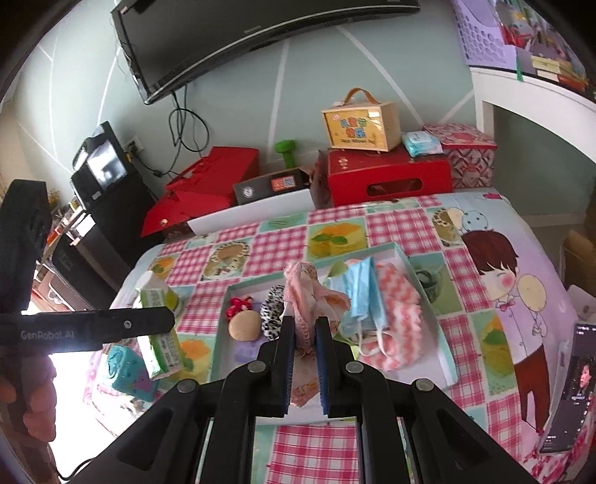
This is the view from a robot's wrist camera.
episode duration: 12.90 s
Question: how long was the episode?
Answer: The episode lasted 12.90 s.

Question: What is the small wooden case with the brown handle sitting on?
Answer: on a red box

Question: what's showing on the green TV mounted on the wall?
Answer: TV is black, and its screen looks off

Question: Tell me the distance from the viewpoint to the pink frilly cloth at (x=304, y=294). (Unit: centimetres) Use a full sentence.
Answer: In camera coordinates, the pink frilly cloth at (x=304, y=294) has a depth of 11.6 cm.

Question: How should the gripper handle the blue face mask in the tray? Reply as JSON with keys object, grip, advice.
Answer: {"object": "blue face mask", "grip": "light pinch", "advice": "pinch a fold of the fabric and lift slowly so the ear loops don't snag on nearby items"}

